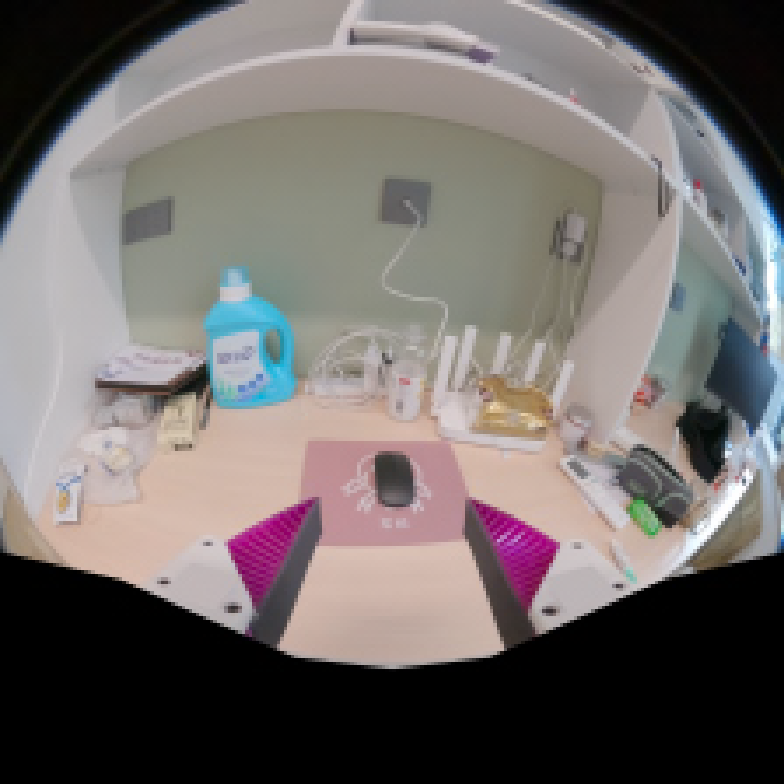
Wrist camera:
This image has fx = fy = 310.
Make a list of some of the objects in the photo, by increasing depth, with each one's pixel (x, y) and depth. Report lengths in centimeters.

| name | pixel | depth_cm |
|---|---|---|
| black computer mouse | [393, 474] | 45.7 |
| pink mouse pad | [337, 474] | 47.1 |
| white remote control | [582, 477] | 47.5 |
| gold package | [180, 411] | 49.3 |
| gold package | [526, 411] | 52.7 |
| blue detergent bottle | [239, 372] | 53.3 |
| clear plastic bottle | [407, 379] | 54.6 |
| white wifi router | [456, 411] | 59.6 |

